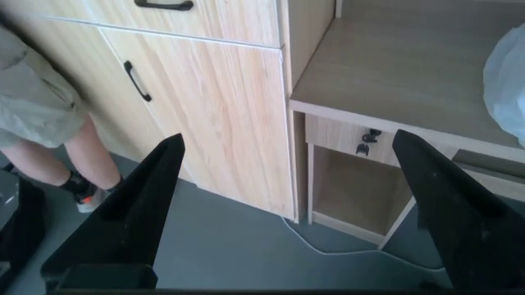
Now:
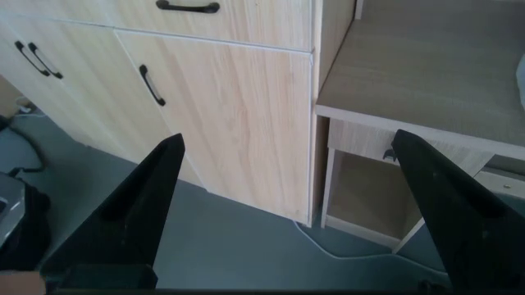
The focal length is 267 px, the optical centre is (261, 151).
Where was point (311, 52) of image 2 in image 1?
[280, 48]
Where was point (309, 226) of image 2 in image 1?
[297, 222]
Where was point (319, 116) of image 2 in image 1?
[295, 112]
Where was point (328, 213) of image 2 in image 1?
[314, 209]
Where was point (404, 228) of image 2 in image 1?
[387, 224]
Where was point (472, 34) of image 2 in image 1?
[447, 32]
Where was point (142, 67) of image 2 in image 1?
[127, 63]
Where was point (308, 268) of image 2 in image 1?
[294, 263]
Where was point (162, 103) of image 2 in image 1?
[148, 99]
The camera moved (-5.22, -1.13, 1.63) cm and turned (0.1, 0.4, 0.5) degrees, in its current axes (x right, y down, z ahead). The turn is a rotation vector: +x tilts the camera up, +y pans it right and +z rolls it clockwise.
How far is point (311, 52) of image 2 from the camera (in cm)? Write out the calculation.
Match in image 1: (280, 48)
Lens distortion: small
Without the rotation = (280, 48) rotated by (-0.1, -0.4, -0.5) degrees = (277, 48)
Parallax in x = 277 - 311 = -34 px
Pixels from centre = 277 - 261 = 16 px
Depth = (focal length * move right - pixels from centre * move ahead) / parallax = (267 * (-5.22) - 16 * 1.63) / (-34) = (-1393.74 - 26.08) / (-34) = -1419.82 / (-34) = 41.8 cm
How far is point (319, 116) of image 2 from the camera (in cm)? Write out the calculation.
Match in image 1: (295, 112)
Lens distortion: small
Without the rotation = (295, 112) rotated by (-0.1, -0.4, -0.5) degrees = (293, 112)
Parallax in x = 293 - 319 = -26 px
Pixels from centre = 293 - 261 = 32 px
Depth = (focal length * move right - pixels from centre * move ahead) / parallax = (267 * (-5.22) - 32 * 1.63) / (-26) = (-1393.74 - 52.16) / (-26) = -1445.9 / (-26) = 55.6 cm
